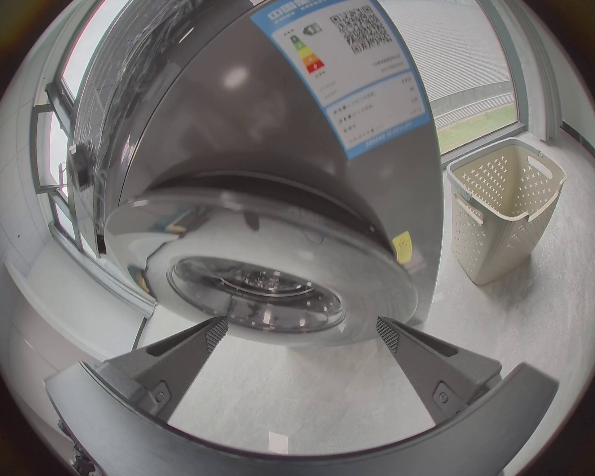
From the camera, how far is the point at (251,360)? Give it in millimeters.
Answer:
712 millimeters.
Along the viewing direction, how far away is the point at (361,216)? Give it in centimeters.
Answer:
13.7 centimeters.
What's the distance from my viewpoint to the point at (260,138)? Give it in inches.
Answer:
3.7 inches.
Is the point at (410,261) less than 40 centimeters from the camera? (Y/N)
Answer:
Y.
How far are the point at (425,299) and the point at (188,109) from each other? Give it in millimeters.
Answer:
436 millimeters.
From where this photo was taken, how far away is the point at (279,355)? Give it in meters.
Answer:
0.650 meters.
